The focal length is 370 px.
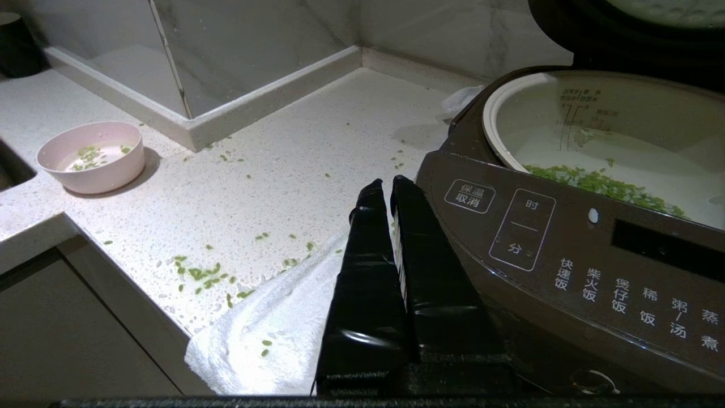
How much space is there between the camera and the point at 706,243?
0.497ft

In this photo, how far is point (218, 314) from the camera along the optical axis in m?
0.353

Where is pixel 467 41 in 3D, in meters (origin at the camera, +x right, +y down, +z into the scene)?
(0.179, -0.289, 0.643)

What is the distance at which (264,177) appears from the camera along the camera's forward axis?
19.82 inches

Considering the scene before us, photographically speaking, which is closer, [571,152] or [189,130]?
[571,152]

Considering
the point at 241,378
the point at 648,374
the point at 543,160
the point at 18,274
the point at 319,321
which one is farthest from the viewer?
the point at 18,274

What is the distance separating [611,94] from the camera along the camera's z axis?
365mm

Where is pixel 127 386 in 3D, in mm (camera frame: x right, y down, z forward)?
(-439, 334, 669)

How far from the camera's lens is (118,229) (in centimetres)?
43.1

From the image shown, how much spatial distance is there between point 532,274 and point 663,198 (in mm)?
283

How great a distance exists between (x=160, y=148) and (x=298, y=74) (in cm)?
26.4

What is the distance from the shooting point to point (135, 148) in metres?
0.473

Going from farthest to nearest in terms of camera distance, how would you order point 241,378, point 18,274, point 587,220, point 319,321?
1. point 18,274
2. point 319,321
3. point 241,378
4. point 587,220

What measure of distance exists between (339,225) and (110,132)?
1.207 ft

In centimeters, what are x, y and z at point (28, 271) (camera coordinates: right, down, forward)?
(-42.2, 8.3, 45.5)

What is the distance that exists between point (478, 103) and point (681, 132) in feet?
0.638

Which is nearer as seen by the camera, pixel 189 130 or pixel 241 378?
pixel 241 378

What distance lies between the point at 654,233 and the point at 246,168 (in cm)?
46.9

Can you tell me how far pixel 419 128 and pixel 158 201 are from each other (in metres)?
0.399

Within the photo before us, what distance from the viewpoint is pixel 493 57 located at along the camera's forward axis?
632mm

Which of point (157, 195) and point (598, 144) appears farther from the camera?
point (157, 195)

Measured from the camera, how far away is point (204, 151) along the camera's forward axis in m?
0.546

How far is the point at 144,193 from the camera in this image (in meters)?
0.477
